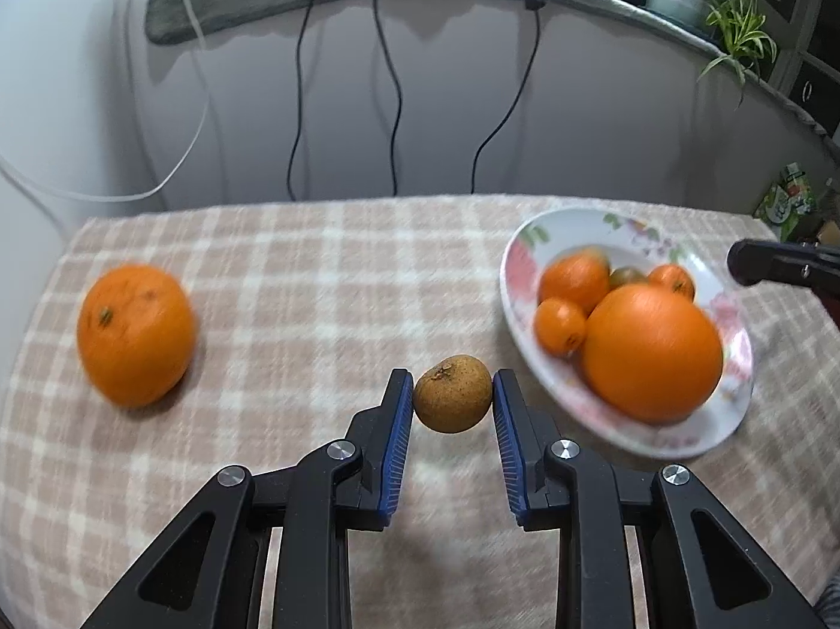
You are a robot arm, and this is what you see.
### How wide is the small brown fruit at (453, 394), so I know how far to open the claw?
3 centimetres

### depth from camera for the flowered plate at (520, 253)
21 centimetres

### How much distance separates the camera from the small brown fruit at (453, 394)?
11 centimetres

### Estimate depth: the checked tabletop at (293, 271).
21 centimetres

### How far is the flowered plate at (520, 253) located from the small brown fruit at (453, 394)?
12 centimetres

